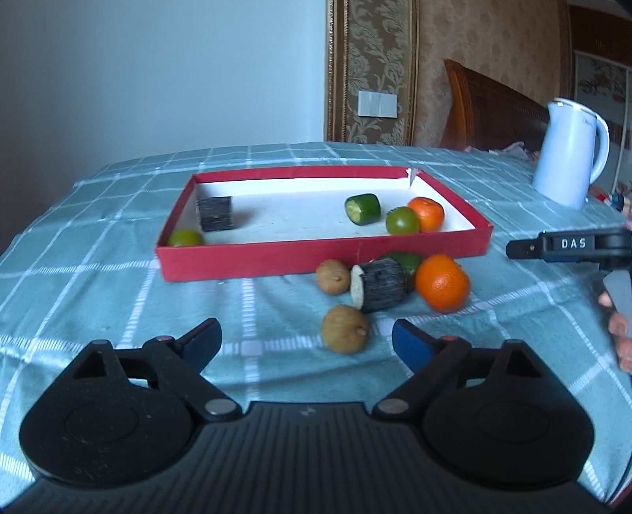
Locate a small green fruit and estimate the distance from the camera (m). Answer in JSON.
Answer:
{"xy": [185, 239], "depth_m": 0.223}

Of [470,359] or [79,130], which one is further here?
[79,130]

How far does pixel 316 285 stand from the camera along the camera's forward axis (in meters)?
0.231

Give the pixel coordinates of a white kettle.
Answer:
(568, 152)

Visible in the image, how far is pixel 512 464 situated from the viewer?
3.4 cm

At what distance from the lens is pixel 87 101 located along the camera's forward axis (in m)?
0.589

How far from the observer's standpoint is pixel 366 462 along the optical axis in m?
0.044

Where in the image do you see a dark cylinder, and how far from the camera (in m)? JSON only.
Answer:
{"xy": [215, 213], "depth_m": 0.276}

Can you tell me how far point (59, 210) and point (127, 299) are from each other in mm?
333

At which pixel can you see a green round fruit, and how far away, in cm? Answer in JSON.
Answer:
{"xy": [402, 221], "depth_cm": 27.8}

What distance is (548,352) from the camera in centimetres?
15.8

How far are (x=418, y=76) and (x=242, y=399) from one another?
1192 mm

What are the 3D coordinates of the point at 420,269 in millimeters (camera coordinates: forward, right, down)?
(202, 81, 14)

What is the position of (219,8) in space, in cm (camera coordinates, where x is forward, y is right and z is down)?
(62.4, -26.3, -71.3)

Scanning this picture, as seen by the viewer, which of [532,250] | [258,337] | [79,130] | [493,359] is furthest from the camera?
[79,130]

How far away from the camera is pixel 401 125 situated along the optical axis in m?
1.012

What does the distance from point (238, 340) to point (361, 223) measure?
186 mm

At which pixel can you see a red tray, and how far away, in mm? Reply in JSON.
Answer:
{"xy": [290, 257], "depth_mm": 227}

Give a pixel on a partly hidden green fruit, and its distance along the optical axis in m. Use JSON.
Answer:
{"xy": [407, 260], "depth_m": 0.217}

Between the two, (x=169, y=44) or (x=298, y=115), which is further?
(x=298, y=115)

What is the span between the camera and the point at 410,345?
0.116 metres

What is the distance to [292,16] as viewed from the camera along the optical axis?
0.721 metres

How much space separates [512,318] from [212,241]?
27.8cm
